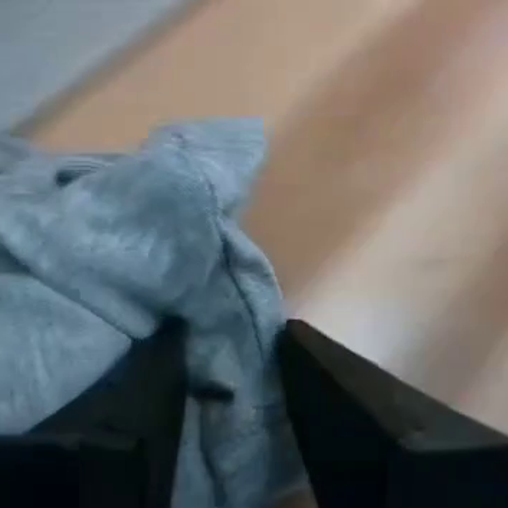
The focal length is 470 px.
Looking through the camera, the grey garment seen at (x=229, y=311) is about 101 mm away.
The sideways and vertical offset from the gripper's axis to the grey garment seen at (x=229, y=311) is 3 mm left and 11 mm up.
